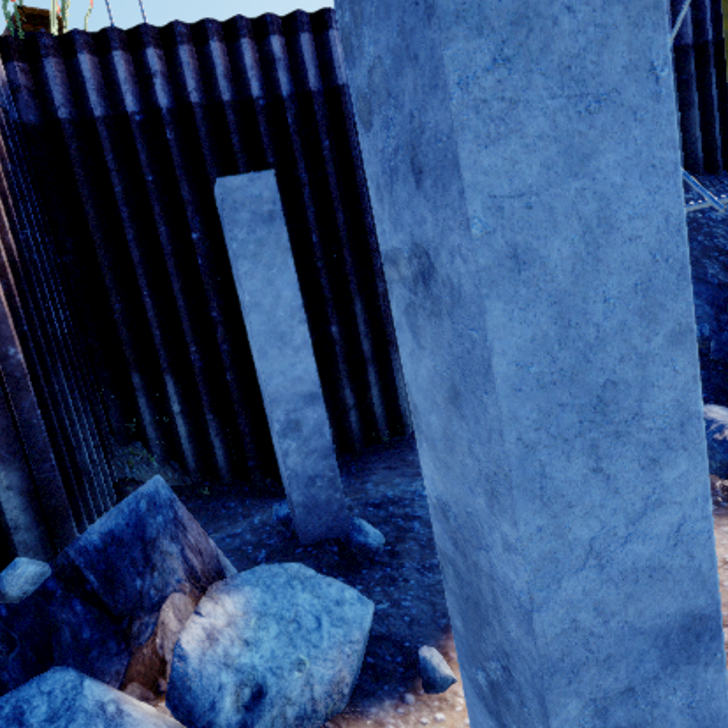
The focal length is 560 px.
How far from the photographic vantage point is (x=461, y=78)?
127 centimetres

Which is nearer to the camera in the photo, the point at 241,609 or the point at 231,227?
the point at 241,609

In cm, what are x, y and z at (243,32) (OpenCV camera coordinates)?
(-197, -535, 930)

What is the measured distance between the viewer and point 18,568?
11.9 ft

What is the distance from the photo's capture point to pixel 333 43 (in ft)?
32.0

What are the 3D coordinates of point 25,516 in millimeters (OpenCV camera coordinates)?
(-3287, 1482, 5271)

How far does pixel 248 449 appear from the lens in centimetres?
984

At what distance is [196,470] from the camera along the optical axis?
9599 millimetres

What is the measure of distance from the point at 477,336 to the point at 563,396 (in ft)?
0.88

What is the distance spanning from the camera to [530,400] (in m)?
1.39

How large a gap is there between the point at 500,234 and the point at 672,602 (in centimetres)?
115

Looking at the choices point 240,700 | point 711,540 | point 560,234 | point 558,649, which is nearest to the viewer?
point 560,234

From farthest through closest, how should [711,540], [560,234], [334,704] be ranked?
[334,704] > [711,540] > [560,234]

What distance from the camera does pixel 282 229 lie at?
6.12 meters

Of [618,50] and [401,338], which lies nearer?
[618,50]

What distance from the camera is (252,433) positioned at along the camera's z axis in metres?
9.93

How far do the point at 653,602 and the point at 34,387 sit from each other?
6.11m

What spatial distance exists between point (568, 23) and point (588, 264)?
54 cm

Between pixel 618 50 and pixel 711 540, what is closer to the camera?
pixel 618 50

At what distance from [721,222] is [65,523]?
12395mm

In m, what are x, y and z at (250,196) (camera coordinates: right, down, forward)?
(-1.21, -1.76, 5.99)

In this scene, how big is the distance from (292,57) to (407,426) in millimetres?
6767

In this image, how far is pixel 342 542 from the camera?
653 cm
